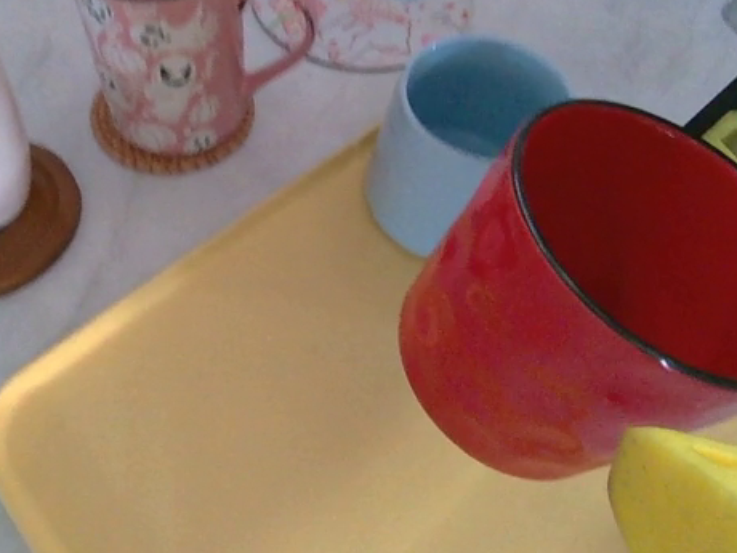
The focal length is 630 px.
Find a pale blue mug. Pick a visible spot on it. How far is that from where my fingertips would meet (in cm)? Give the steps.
Where the fingertips would meet: pixel (295, 466), depth ≈ 9.3 cm
Pale blue mug: pixel (468, 90), depth ≈ 36.7 cm
Forward = object depth - fingertip depth = 36.7 - 9.3 = 27.4 cm
Right of the fingertips ≈ 10.3 cm
Down from the fingertips ≈ -11.6 cm
Total distance = √(forward² + right² + down²) = √(27.4² + 10.3² + (-11.6)²) = 31.5 cm
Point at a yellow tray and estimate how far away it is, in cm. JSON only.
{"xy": [223, 449], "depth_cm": 29.7}
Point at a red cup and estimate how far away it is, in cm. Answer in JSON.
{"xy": [617, 282], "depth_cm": 22.0}
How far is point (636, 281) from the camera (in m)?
0.214
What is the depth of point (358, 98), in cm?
43.3
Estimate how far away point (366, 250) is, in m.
0.360
